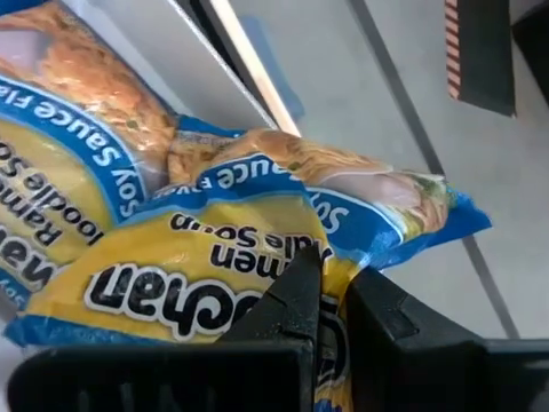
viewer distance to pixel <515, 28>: 1914 millimetres.
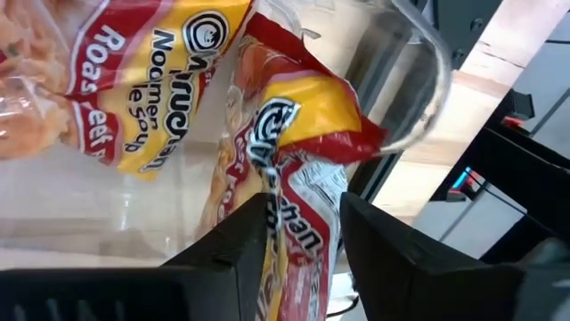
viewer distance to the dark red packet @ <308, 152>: 100 millimetres.
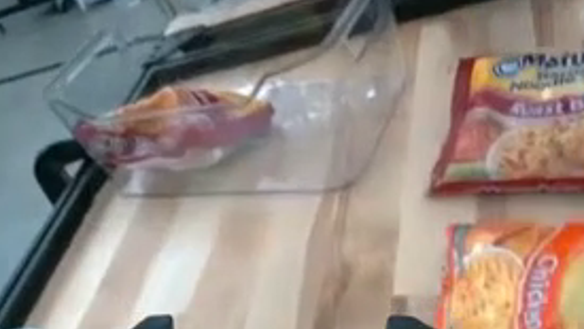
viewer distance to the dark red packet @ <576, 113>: 414 millimetres.
